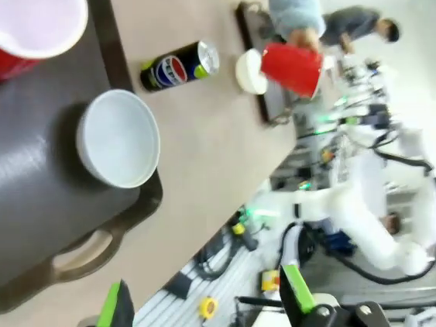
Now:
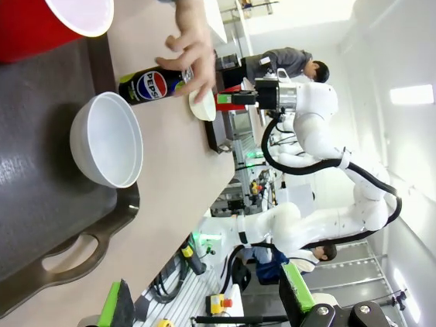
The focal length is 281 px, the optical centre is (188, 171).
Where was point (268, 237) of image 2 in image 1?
[324, 216]
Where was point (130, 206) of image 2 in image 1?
[152, 199]
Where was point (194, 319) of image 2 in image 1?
[238, 299]
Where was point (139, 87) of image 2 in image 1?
[159, 73]
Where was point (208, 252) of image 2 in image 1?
[263, 227]
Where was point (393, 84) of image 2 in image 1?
out of view
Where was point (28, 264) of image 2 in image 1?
[37, 264]
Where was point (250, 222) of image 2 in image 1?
[307, 200]
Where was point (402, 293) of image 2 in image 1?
out of view
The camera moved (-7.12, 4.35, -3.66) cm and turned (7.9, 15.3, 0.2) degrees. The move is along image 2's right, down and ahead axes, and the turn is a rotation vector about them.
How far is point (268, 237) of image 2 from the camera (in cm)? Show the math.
Same point in image 1: (324, 216)
Lens distortion: too large to triangulate
Depth by eye ≈ 102.9 cm
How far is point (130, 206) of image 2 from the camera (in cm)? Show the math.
Same point in image 1: (152, 199)
Lens distortion: small
With the camera's turn undone = (152, 199) rotated by (-7.9, -15.3, -0.2) degrees = (69, 243)
Parallax in x = 69 − 130 = -61 px
Pixels from centre = 69 − 188 = -119 px
Depth = (focal length × move right − pixels from centre × move ahead) / parallax = (281 × (-7.12) − (-119) × (-3.66)) / (-61) = (-2000.72 − 435.54) / (-61) = -2436.26 / (-61) = 39.9 cm
